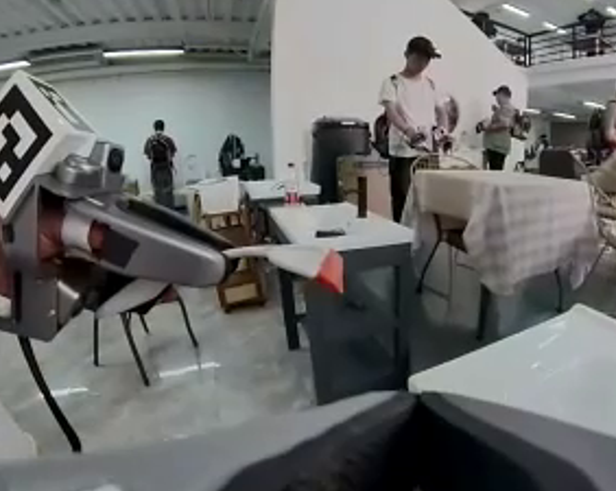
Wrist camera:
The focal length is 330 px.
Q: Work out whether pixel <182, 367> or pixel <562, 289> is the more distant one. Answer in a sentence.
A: Pixel <182, 367>, it's more distant.
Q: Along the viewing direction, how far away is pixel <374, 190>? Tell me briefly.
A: About 2.93 meters from the camera.
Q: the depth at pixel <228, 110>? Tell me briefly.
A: Close to 5.74 meters.
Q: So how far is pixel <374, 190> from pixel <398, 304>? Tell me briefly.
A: Straight line: 1.89 meters.
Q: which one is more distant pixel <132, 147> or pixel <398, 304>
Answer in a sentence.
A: Pixel <132, 147> lies farther out.
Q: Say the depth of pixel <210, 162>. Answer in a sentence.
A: Its depth is about 5.97 meters.
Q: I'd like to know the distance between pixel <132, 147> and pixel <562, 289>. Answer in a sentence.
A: The distance is about 6.34 meters.
